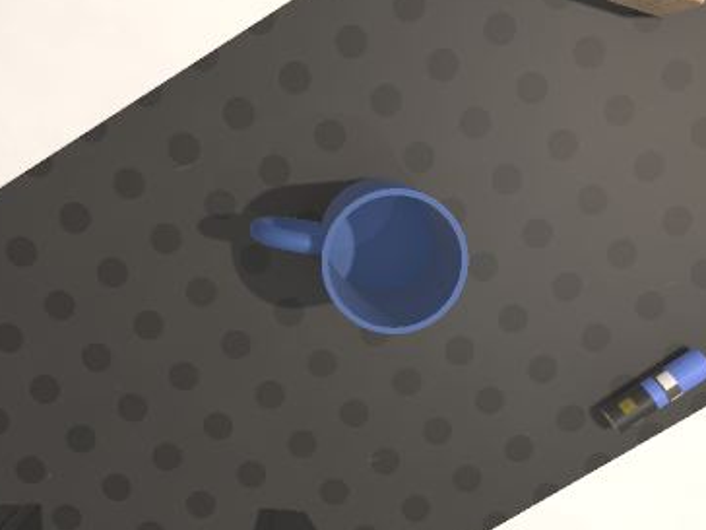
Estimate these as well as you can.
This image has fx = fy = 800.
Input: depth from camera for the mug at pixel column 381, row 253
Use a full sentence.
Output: As far as I can tell, the mug at pixel column 381, row 253 is 0.458 m from the camera.
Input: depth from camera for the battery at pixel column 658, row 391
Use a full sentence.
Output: As far as I can tell, the battery at pixel column 658, row 391 is 0.466 m from the camera.
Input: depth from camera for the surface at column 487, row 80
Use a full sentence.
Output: As far as I can tell, the surface at column 487, row 80 is 0.450 m from the camera.
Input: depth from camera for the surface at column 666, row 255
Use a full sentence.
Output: As far as I can tell, the surface at column 666, row 255 is 0.471 m from the camera.
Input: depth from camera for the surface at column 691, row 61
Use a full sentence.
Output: As far as I can tell, the surface at column 691, row 61 is 0.454 m from the camera.
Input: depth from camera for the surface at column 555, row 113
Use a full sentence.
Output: As far as I can tell, the surface at column 555, row 113 is 0.454 m from the camera.
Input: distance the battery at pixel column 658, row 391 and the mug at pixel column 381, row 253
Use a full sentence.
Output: The real-world distance between the battery at pixel column 658, row 391 and the mug at pixel column 381, row 253 is approximately 0.181 m.
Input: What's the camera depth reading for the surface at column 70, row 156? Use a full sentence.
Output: Seen from the camera, the surface at column 70, row 156 lies at a depth of 0.445 m.
